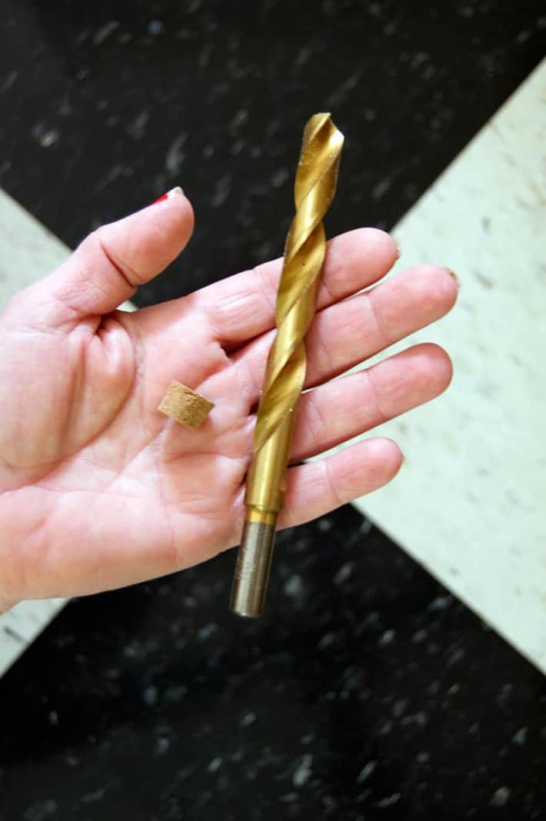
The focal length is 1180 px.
> Depth difference? the point at (305, 34) vs. the point at (173, 337). Measure in meters.
0.064
> Order the point at (388, 375) and the point at (484, 57) by distance to the camera: which is closest?
point at (388, 375)
> Give me the range from the camera to the gold drill bit at (285, 360). Measure in meters.
0.352
> Distance between the brown cork at (184, 406) and the gold drill bit at (285, 360) please
Measure in meters.
0.033
> How far away does the brown cork at (184, 406) sit from the point where this was shot, in meters?
0.350
